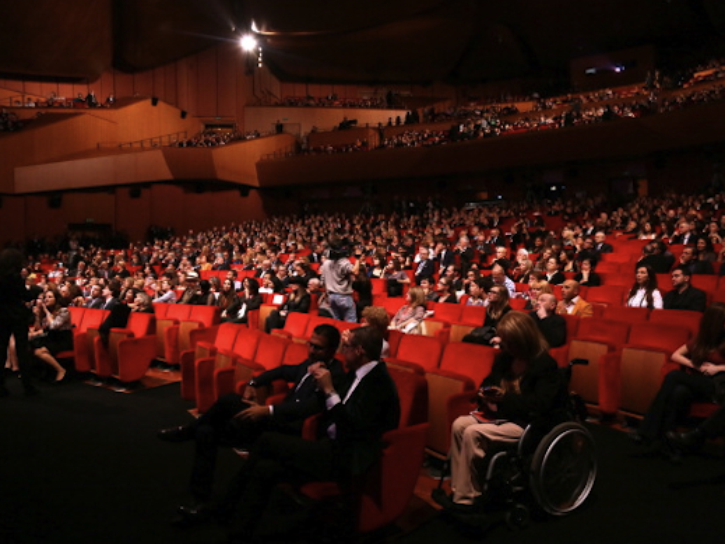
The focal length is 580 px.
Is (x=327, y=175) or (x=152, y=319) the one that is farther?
(x=327, y=175)

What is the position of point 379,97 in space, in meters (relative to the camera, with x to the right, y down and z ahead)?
(0.55, -5.66, 18.92)

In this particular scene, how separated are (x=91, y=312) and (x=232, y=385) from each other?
291 centimetres

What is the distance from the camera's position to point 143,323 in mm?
5043

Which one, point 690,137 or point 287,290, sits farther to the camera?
point 690,137

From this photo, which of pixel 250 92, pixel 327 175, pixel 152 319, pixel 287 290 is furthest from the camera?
pixel 250 92

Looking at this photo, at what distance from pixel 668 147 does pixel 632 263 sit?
248 inches

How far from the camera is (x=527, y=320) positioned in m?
2.24

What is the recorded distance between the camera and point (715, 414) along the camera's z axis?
2.38m

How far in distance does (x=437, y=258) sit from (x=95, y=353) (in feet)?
14.0

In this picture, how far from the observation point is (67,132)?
49.2 ft

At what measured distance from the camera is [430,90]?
754 inches

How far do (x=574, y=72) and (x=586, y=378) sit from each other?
50.6 ft

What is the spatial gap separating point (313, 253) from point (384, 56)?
10.3 meters

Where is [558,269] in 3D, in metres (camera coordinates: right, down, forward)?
(1.91, -0.03, 5.63)

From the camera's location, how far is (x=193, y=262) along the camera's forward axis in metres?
10.9

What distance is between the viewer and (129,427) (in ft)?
11.6

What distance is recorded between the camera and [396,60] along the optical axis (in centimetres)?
1778

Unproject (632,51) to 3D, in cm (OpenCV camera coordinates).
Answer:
(726, -594, 1550)

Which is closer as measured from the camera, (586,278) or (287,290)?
(586,278)

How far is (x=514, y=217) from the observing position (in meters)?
11.2

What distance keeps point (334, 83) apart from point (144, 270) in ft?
38.6

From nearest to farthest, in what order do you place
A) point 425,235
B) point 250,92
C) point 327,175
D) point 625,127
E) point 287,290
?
1. point 287,290
2. point 425,235
3. point 625,127
4. point 327,175
5. point 250,92
